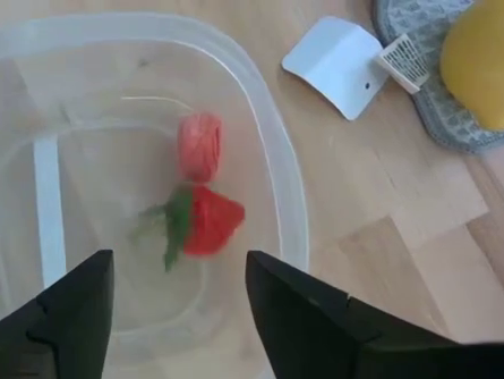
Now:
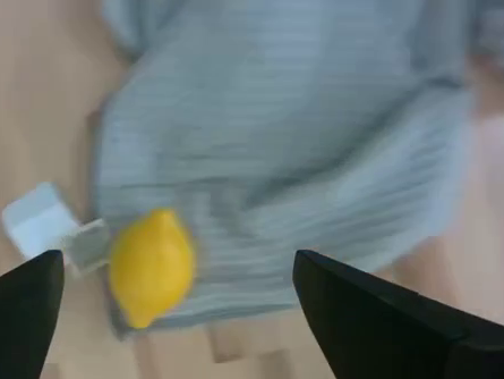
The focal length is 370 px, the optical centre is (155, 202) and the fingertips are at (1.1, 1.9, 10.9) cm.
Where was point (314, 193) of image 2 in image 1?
out of view
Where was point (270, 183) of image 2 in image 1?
out of view
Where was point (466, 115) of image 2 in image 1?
out of view
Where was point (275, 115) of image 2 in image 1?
out of view
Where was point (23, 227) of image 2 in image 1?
[320, 66]
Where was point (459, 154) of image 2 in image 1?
out of view
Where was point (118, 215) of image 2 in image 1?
[420, 26]
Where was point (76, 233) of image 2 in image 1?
[383, 53]
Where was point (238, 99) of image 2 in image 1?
out of view
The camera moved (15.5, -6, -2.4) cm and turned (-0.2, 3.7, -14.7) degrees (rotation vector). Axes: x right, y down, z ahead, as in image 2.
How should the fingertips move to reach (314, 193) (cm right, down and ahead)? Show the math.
Match in image 1: out of view, so can't triangulate
Depth ≈ 19.7 cm
Right of the camera = (x - centre x) · depth / focal length = (314 - 155) · 19.7 / 370 = 8.5 cm
Down from the camera = (y - centre y) · depth / focal length = (193 - 202) · 19.7 / 370 = -0.5 cm
From the fingertips = (right, down, depth) - fingertips = (8.5, -0.5, 19.7) - (1.1, 1.9, 10.9) = (7.4, -2.4, 8.8) cm
Between the fingers? no
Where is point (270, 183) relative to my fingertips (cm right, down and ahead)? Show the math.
Match in image 1: out of view, so can't triangulate
Depth ≈ 20.7 cm
Right of the camera = (x - centre x) · depth / focal length = (270 - 155) · 20.7 / 370 = 6.4 cm
Down from the camera = (y - centre y) · depth / focal length = (183 - 202) · 20.7 / 370 = -1.1 cm
From the fingertips = (right, down, depth) - fingertips = (6.4, -1.1, 20.7) - (1.1, 1.9, 10.9) = (5.3, -3.0, 9.8) cm
Between the fingers? no
